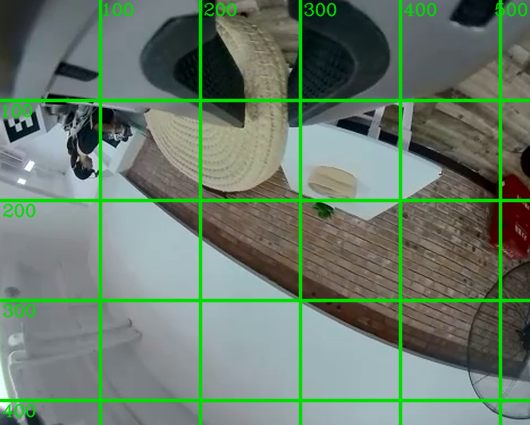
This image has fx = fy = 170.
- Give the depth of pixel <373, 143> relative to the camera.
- 413 millimeters
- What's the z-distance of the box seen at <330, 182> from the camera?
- 649 millimeters
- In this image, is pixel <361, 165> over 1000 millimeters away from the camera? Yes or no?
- no
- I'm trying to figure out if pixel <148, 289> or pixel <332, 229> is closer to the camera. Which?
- pixel <332, 229>
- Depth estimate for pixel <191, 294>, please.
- 1277 millimeters
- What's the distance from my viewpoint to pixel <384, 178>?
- 542 millimeters
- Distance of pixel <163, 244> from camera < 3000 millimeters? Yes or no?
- yes
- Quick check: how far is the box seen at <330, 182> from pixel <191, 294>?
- 1336 millimeters
